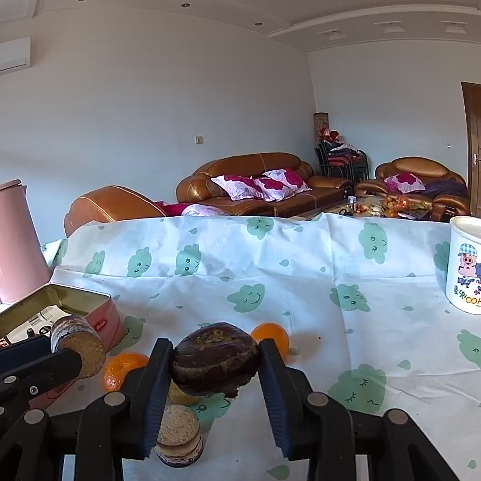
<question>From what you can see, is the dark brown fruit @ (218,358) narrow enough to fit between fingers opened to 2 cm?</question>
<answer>no</answer>
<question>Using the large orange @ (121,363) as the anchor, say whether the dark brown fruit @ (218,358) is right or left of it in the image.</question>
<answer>right</answer>
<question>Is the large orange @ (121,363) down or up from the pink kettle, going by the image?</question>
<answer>down</answer>
